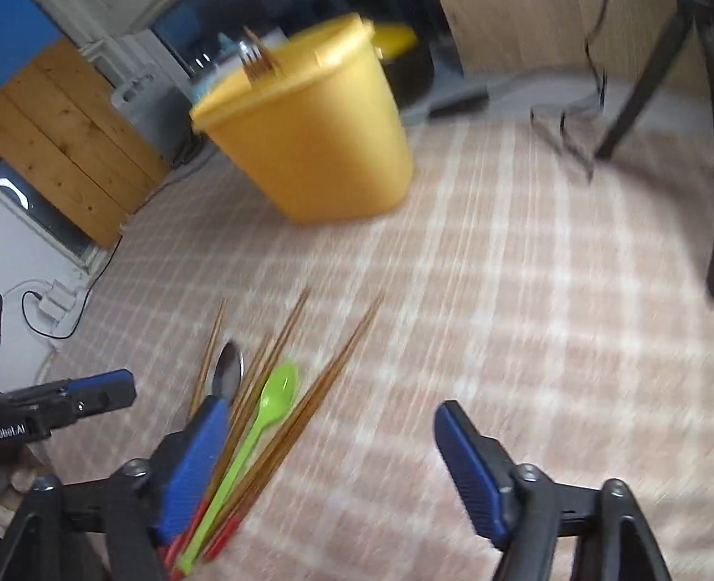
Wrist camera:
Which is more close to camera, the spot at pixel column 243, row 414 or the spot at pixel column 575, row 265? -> the spot at pixel column 575, row 265
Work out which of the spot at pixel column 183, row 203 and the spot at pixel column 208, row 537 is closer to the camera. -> the spot at pixel column 208, row 537
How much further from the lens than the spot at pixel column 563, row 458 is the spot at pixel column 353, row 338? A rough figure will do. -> 9 cm
